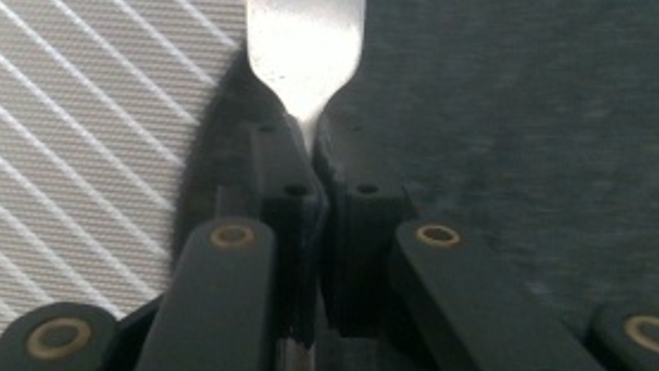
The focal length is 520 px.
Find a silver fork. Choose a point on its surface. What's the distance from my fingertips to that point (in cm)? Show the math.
Where the fingertips would meet: at (294, 187), depth ≈ 10.8 cm
Silver fork: at (303, 5), depth ≈ 11.3 cm
Ahead = object depth - fingertip depth = 11.3 - 10.8 = 0.5 cm
Right of the fingertips ≈ 0.2 cm
Down from the fingertips ≈ -4.0 cm
Total distance = √(ahead² + right² + down²) = √(0.5² + 0.2² + (-4.0)²) = 4.0 cm
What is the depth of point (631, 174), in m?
0.14
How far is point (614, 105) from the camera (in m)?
0.14
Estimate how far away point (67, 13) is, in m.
0.16
